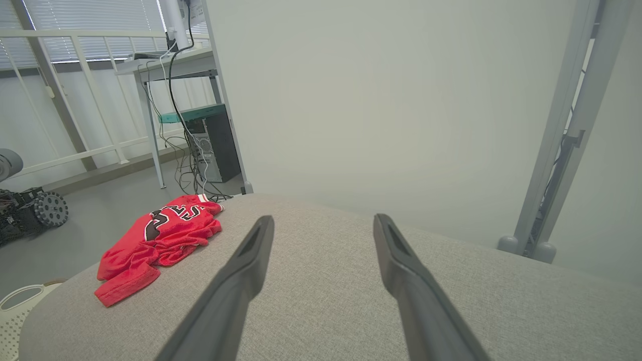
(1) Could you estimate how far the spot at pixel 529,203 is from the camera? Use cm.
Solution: 55.1 centimetres.
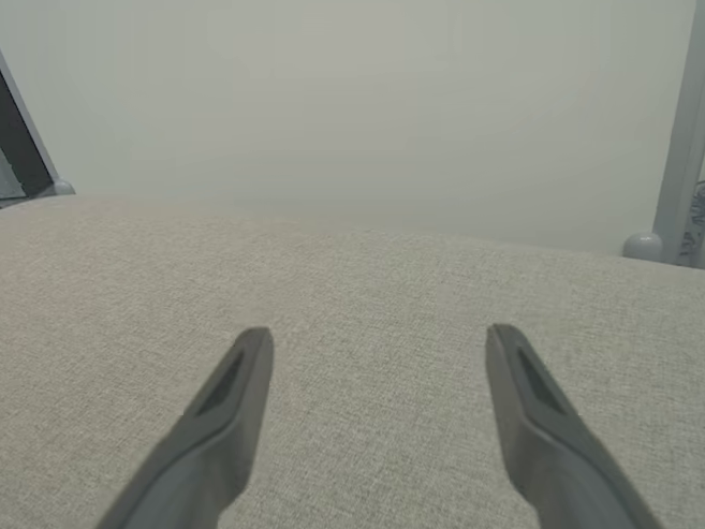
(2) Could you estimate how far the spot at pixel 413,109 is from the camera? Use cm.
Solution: 62.7 centimetres.
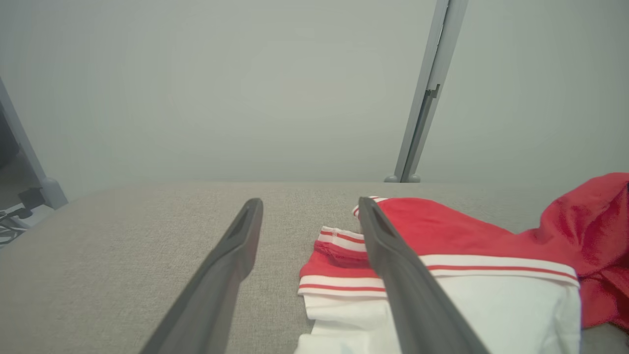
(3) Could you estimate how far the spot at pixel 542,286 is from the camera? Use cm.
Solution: 17.7 centimetres.
